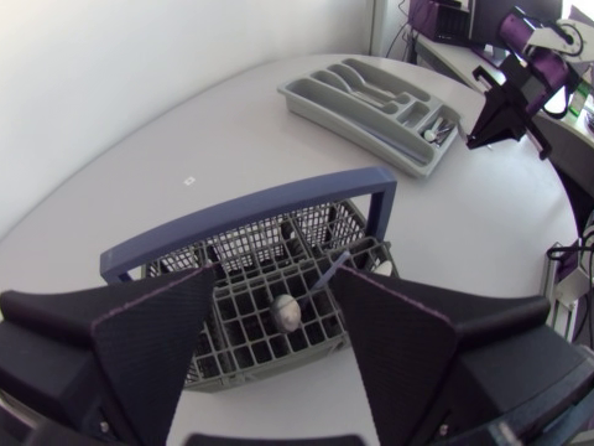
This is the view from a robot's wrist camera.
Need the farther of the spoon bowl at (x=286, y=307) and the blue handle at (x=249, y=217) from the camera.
the spoon bowl
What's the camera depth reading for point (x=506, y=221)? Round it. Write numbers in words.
forty-one centimetres
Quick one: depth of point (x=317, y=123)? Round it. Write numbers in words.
fifty-six centimetres
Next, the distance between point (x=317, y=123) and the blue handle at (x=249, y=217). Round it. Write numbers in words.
forty-six centimetres
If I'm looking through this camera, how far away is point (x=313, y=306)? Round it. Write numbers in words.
twenty-two centimetres
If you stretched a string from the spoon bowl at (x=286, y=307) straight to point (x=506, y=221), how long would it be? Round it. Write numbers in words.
forty-five centimetres
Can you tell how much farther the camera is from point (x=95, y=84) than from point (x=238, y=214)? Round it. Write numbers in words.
twenty-eight centimetres
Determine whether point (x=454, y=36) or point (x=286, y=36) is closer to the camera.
point (x=286, y=36)
